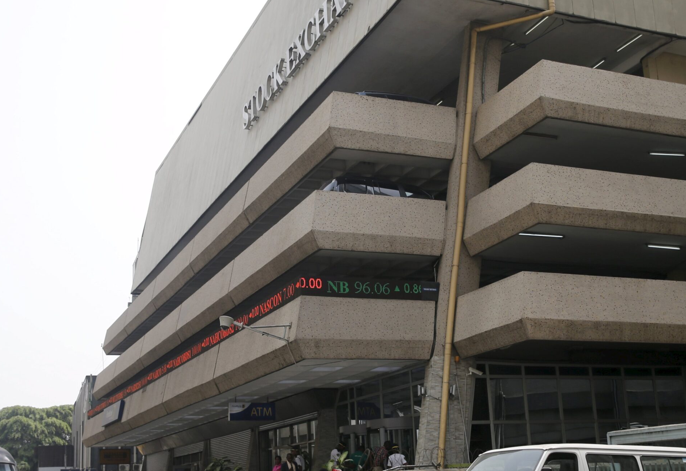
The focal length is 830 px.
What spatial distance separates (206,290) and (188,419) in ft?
33.3

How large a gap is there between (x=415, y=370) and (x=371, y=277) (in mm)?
4751

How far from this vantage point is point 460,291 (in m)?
25.2

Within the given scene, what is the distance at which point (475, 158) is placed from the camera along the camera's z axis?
86.5 feet

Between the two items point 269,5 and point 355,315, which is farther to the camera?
point 269,5

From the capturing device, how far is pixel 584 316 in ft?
73.5

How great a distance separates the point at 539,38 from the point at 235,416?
680 inches

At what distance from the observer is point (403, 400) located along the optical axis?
26975mm

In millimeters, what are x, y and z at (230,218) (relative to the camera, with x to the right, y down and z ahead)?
(-4689, -720, 35173)

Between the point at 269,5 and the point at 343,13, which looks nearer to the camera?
the point at 343,13

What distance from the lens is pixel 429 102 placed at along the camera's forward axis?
29.4 metres

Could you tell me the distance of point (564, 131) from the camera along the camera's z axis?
82.8ft

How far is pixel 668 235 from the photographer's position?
79.5 ft

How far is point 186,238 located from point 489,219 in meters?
26.8

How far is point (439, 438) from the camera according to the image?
2315cm

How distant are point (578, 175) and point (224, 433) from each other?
86.0ft

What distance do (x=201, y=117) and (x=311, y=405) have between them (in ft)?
75.6

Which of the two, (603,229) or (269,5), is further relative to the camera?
(269,5)

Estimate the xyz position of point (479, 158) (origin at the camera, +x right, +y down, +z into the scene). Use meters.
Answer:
(4.34, -2.44, 26.39)

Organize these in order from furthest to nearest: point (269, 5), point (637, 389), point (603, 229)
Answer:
point (269, 5)
point (637, 389)
point (603, 229)

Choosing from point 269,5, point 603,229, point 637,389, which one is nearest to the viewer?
point 603,229

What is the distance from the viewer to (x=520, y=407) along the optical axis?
2580 centimetres

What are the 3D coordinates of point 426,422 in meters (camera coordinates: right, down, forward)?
(2.39, 5.30, 23.45)
